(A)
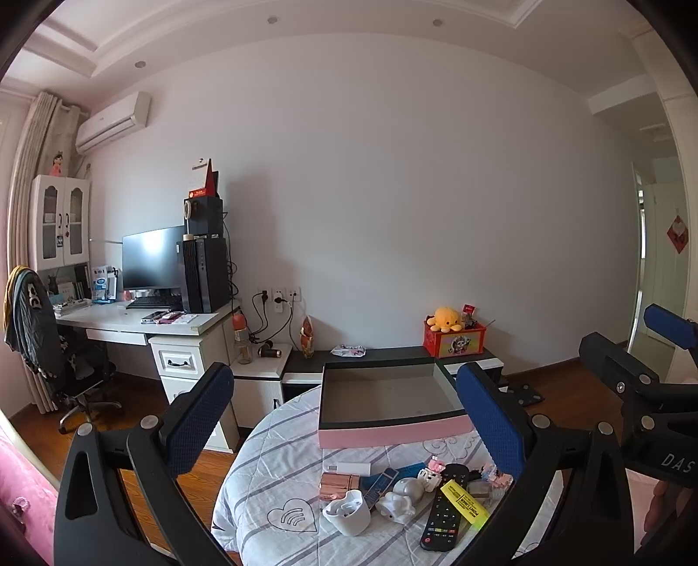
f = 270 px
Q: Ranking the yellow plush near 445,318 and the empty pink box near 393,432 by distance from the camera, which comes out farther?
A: The yellow plush.
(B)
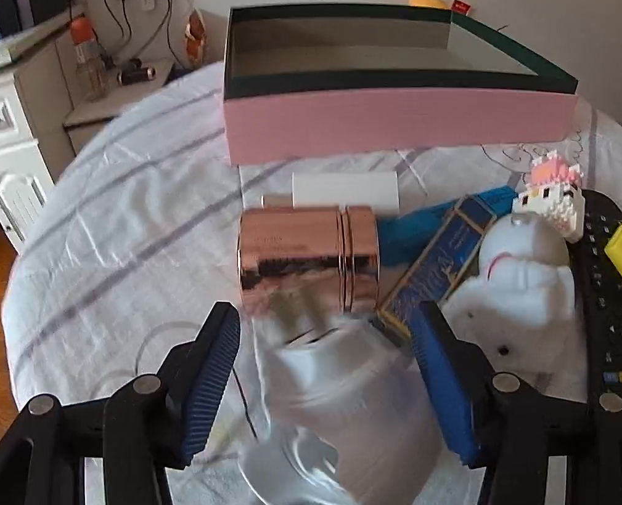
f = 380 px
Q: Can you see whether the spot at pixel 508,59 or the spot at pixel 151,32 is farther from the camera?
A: The spot at pixel 151,32.
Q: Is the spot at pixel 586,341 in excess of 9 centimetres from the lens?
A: Yes.
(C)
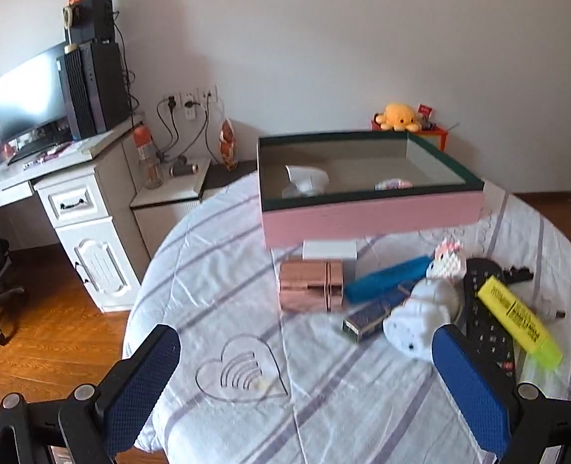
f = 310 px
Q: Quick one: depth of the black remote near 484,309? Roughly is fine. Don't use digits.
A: Twenty-one centimetres.
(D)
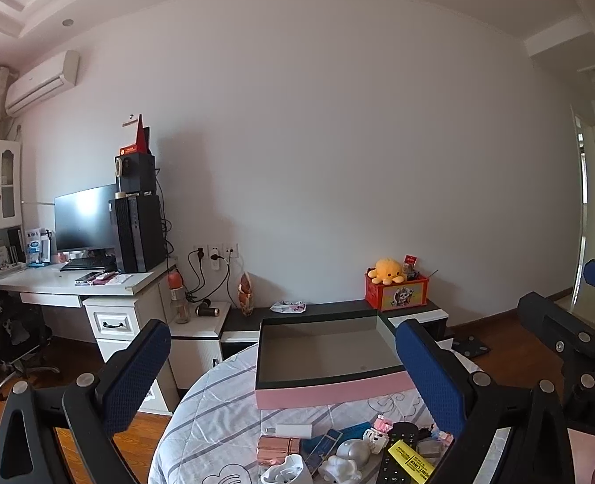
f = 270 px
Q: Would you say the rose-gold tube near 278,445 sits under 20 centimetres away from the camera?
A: No.
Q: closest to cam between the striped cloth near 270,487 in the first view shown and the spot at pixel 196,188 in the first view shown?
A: The striped cloth near 270,487 in the first view shown.
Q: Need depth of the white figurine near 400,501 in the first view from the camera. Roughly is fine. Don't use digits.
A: Twenty-four centimetres.
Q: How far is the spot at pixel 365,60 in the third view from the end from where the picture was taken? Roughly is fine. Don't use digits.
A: Thirty-six centimetres.
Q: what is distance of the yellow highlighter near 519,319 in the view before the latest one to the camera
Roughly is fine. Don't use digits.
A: Eighteen centimetres.
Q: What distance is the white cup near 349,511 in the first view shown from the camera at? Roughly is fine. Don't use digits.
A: Twenty-five centimetres.
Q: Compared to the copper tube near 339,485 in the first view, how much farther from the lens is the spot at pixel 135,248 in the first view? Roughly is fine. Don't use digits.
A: One hundred one centimetres.
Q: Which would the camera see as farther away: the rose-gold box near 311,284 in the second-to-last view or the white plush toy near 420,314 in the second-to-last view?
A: The rose-gold box.
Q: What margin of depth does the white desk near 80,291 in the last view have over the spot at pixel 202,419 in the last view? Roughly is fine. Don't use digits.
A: Fifty-seven centimetres.
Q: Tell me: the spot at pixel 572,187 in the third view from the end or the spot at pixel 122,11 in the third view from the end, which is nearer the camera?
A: The spot at pixel 572,187 in the third view from the end.
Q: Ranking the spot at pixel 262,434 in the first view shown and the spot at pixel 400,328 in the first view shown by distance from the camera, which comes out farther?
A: The spot at pixel 400,328 in the first view shown.
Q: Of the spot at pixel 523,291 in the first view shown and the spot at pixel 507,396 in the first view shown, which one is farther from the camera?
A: The spot at pixel 523,291 in the first view shown.
